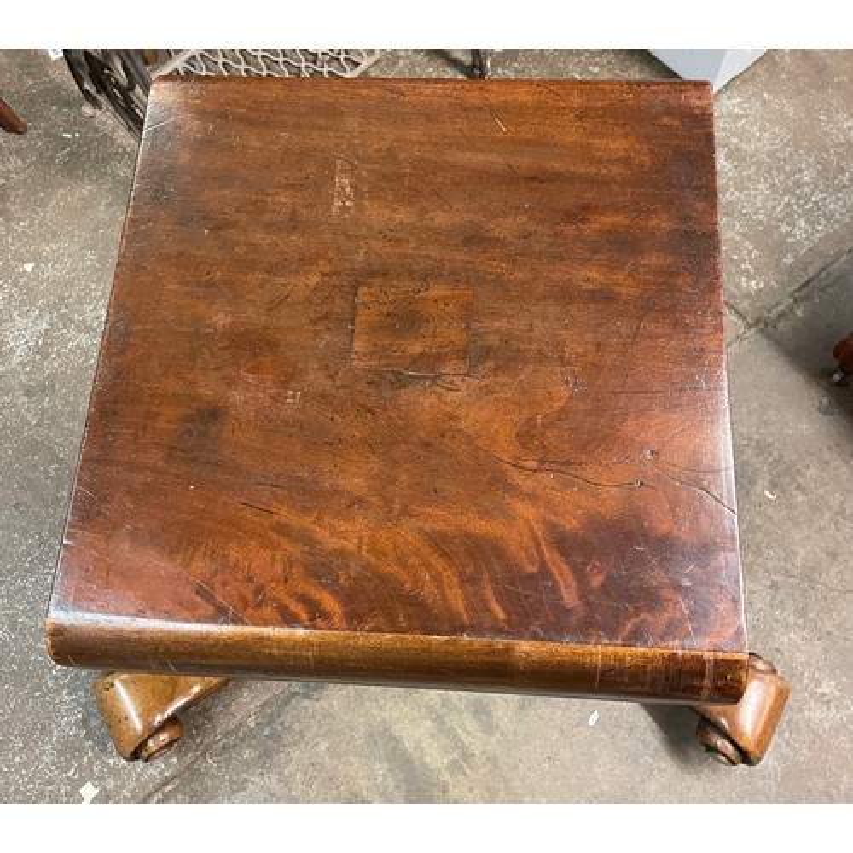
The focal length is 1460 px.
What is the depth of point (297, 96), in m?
1.122
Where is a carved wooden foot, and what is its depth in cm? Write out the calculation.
Pixel: (149, 710)
Endpoints: (106, 724), (227, 681)
Span in the image = sqrt((227 - 106)**2 + (724 - 681)**2) = 128 px
Real span ~ 11.0 cm
Distance from the camera = focal length * real span / span in the image = 1460 * 11.0 / 128 = 125.5 cm
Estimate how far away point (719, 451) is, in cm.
101.3
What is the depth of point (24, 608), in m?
1.385
